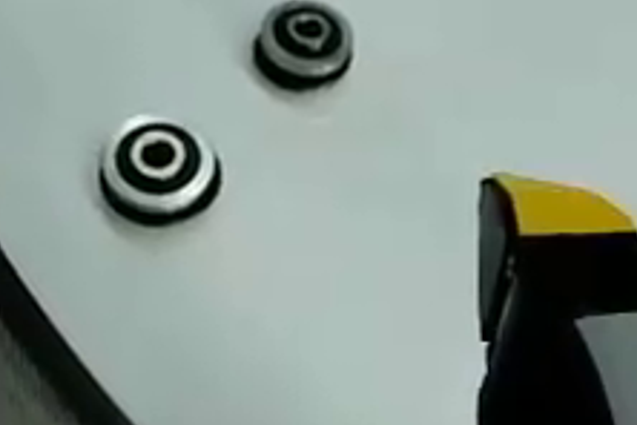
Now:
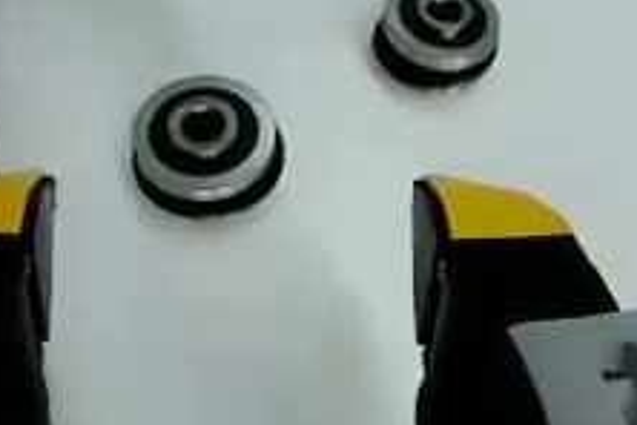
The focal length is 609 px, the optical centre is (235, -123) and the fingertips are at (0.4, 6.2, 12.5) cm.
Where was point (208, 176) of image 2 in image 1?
[167, 193]
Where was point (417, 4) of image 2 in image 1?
[286, 25]
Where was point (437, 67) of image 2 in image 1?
[310, 74]
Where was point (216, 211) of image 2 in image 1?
[177, 219]
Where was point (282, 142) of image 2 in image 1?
[218, 159]
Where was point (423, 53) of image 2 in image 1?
[297, 64]
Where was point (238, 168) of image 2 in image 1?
[190, 184]
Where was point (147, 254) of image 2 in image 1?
[125, 261]
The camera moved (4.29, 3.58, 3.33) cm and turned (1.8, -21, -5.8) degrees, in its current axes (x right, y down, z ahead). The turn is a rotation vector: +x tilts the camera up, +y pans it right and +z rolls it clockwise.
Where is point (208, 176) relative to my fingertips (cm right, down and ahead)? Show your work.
In image 1: (167, 193)
Lens distortion: large, but it has little effect on this depth
Corrected for the turn = (167, 193) rotated by (-1.8, 21, 5.8) degrees = (360, 226)
Parallax in x = 360 − 208 = 152 px
Pixels from centre = 360 − 235 = 125 px
Depth = (focal length × move right − pixels from centre × move ahead) / parallax = (609 × 4.29 − 125 × 3.33) / 152 = (2612.61 − 416.25) / 152 = 2196.36 / 152 = 14.4 cm
Right of the camera ≈ -0.7 cm
Down from the camera ≈ 7.7 cm
Offset = (right, down, depth) − fingertips = (-0.7, 7.7, 14.4) − (0.4, 6.2, 12.5) = (-1.1, 1.5, 1.9) cm
Would closing now pinch that exact spot? no
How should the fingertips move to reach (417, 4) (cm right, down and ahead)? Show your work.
In image 1: (286, 25)
Lens distortion: too large to triangulate
Depth ≈ 19.7 cm
Right of the camera ≈ 6.2 cm
Down from the camera ≈ 4.3 cm
Offset = (right, down, depth) − fingertips = (6.2, 4.3, 19.7) − (0.4, 6.2, 12.5) = (5.8, -1.9, 7.2) cm
Would closing now pinch that exact spot? no
